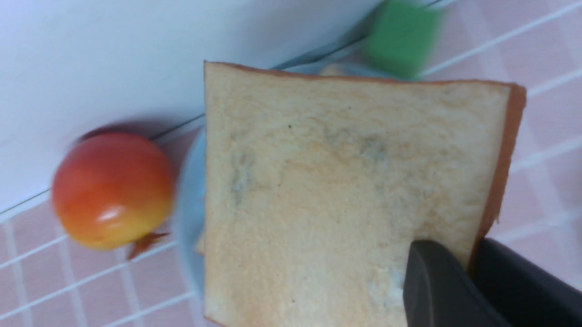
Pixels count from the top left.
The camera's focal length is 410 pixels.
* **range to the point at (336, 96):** 4.7 inches
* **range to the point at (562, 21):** 10.6 inches
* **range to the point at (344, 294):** 4.8 inches
